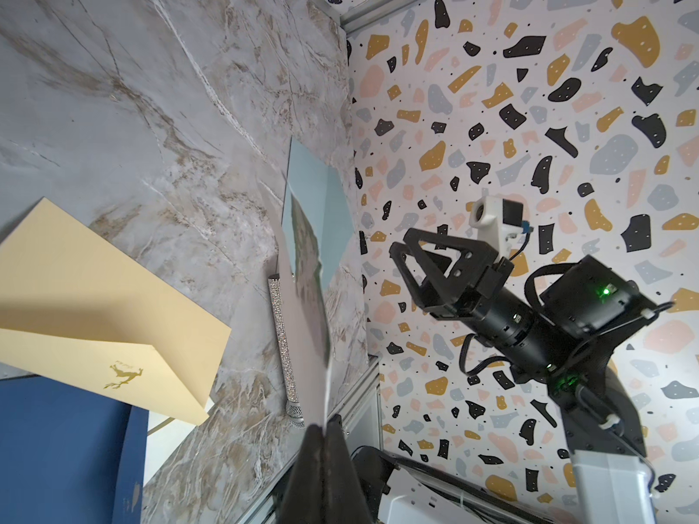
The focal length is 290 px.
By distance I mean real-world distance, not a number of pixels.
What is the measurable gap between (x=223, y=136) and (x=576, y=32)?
1.858 ft

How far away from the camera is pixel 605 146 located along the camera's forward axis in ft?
1.715

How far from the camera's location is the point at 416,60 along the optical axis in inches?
23.79

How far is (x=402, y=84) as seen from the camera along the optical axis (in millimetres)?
622

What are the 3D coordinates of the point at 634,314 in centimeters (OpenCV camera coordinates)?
(24.8, 4.4, 27.8)

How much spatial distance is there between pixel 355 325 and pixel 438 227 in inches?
10.62

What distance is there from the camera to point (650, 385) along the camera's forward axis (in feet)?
1.833

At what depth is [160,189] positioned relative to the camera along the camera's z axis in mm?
288

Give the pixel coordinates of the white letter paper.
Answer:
[304, 312]

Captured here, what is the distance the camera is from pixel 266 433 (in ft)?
1.395

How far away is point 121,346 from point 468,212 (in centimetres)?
60.5

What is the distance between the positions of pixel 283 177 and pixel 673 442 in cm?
80.5

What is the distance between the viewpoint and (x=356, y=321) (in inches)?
26.45

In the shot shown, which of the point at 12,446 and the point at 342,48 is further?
the point at 342,48

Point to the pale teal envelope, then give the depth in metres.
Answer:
(320,195), 0.534 metres

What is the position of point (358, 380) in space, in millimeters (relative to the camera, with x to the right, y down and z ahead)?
(19, 263, 685)

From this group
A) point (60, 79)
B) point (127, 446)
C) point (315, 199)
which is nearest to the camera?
point (60, 79)

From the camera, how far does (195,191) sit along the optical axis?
32.2 cm

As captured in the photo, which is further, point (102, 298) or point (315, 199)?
point (315, 199)
